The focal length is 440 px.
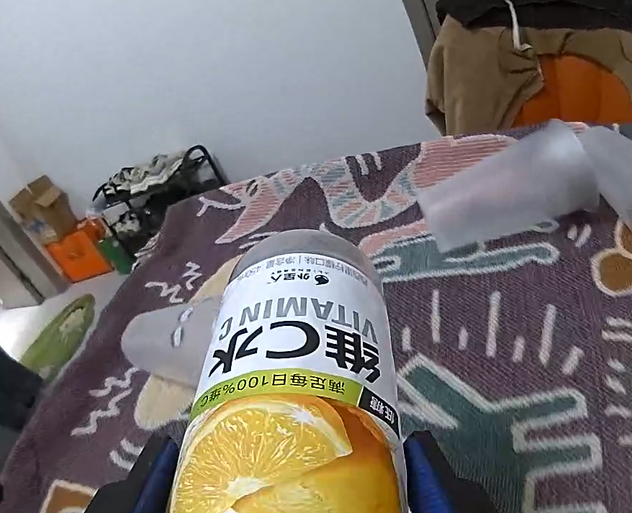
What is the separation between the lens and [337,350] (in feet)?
0.365

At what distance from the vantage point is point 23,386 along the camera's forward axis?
1.281m

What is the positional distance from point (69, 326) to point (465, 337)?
2403 mm

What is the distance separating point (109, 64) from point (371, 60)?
1.150 metres

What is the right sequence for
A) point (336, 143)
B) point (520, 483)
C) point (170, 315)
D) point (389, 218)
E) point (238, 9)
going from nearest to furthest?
point (520, 483) → point (170, 315) → point (389, 218) → point (238, 9) → point (336, 143)

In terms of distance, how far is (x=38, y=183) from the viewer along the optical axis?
7.466 feet

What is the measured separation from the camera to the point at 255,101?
1.797 m

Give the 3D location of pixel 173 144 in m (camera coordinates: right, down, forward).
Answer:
(-0.661, -0.547, 1.996)

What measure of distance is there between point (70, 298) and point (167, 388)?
2508 millimetres

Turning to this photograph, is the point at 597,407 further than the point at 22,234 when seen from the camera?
No

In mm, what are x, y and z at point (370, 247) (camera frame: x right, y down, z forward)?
(53, -9, 431)

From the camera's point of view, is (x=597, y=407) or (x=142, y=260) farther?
(x=142, y=260)

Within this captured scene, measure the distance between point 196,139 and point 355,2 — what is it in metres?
0.954

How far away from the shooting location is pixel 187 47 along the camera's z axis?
167.0 cm

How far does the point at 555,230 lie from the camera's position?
1.167ft

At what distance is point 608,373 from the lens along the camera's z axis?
9.31 inches

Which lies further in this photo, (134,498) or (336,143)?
(336,143)

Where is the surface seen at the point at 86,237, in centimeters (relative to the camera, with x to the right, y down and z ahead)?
(-132.1, -14.7, 234.1)

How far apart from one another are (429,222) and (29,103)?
2.386 meters

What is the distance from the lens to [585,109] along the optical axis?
0.848 m

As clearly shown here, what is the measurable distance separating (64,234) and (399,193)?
2473 millimetres

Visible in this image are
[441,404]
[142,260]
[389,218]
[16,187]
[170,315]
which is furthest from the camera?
[16,187]

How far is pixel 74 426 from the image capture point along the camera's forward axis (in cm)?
36.0
